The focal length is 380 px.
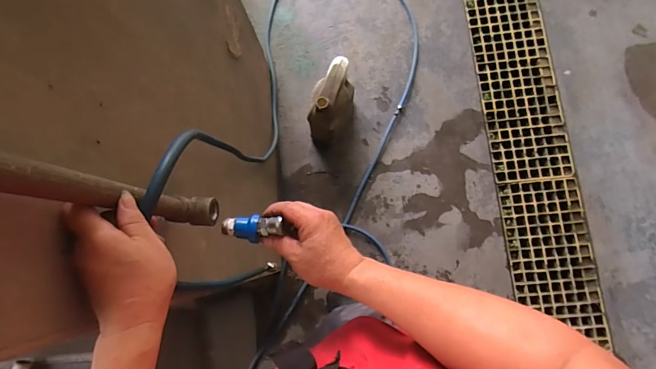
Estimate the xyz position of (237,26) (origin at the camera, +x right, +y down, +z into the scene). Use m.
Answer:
(-0.239, -0.419, 1.002)

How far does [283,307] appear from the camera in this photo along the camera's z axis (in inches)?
52.17

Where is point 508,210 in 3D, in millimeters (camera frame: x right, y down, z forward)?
(644, 92, 1376)

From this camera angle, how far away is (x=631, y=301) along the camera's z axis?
51.61 inches

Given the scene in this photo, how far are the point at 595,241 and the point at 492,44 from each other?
31.35 inches

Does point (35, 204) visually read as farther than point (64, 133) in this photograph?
No

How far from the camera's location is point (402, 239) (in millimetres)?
1357

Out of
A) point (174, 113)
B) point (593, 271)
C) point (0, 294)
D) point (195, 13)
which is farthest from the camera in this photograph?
point (593, 271)

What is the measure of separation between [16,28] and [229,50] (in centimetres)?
64.1

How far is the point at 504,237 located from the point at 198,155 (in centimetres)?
112.7

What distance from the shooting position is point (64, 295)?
1.042 ft

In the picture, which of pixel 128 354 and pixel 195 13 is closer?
pixel 128 354

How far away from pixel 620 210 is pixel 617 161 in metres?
0.167

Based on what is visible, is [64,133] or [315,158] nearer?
[64,133]

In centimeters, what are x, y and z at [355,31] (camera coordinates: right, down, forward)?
(11.0, -61.3, 151.5)

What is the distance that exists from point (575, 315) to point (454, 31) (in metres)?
1.105

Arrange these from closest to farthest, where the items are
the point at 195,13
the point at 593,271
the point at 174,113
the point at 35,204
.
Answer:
the point at 35,204 → the point at 174,113 → the point at 195,13 → the point at 593,271

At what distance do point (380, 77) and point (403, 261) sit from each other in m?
0.692

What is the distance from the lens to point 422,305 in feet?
1.272

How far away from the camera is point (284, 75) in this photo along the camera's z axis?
4.860 feet

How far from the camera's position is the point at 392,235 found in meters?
1.353

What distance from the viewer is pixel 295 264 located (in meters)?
0.438

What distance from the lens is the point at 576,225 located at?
134.9 cm
